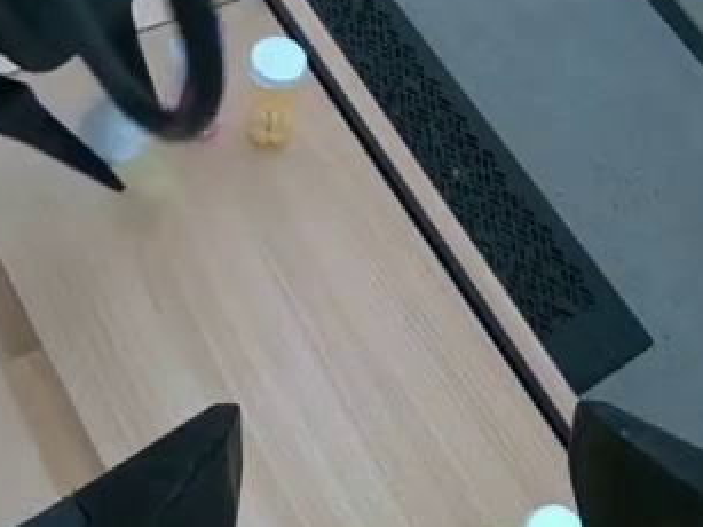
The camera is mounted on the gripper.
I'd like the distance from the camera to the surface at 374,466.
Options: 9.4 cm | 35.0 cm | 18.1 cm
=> 35.0 cm
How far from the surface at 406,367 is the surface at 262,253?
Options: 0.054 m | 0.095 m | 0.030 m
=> 0.095 m
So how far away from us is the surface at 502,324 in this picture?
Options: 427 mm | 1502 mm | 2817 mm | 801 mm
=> 427 mm
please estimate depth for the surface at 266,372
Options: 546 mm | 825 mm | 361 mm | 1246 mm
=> 361 mm
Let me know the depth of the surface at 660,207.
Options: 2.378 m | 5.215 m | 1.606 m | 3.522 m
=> 1.606 m
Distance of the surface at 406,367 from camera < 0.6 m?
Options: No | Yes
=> Yes
